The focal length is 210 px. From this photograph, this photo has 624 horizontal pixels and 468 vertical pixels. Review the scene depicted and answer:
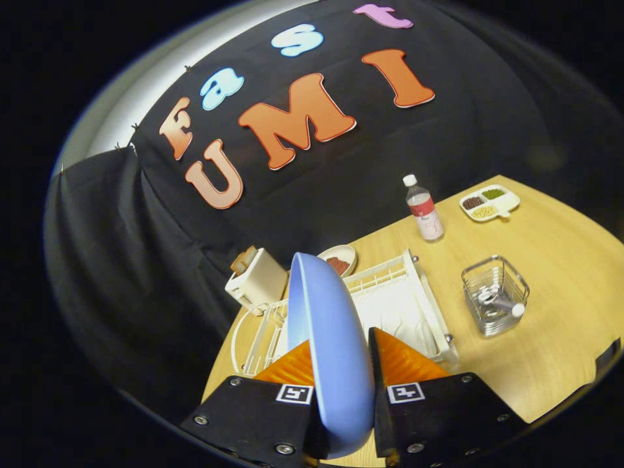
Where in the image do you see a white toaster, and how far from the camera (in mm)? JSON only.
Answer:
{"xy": [256, 279], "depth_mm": 616}

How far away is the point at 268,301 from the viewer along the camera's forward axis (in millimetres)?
624

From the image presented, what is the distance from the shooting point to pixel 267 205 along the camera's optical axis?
862 millimetres

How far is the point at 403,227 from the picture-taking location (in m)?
0.666

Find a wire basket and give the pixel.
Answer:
(494, 296)

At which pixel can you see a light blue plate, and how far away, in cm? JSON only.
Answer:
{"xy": [331, 338], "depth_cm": 8.6}

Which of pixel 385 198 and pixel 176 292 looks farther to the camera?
pixel 176 292

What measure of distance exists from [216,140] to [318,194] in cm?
52.1

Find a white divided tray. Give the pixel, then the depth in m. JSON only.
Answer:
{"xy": [490, 203], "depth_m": 0.432}

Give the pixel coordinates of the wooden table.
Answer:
(565, 312)

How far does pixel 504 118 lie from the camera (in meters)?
0.394

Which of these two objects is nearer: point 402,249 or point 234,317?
point 402,249

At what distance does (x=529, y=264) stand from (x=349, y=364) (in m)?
0.409

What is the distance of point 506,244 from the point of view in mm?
311

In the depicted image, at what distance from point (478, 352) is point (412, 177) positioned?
0.424m

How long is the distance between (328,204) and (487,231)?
0.556 m

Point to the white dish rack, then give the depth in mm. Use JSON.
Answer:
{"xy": [412, 305], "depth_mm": 357}

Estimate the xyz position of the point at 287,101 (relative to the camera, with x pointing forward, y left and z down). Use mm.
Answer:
(609, 112, -531)

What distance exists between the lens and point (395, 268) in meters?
0.494

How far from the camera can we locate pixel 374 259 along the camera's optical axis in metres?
0.605

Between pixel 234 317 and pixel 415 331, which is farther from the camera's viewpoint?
pixel 234 317

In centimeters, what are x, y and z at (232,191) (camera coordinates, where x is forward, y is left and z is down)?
(86.3, 35.0, -20.9)

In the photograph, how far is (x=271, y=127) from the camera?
2.221ft
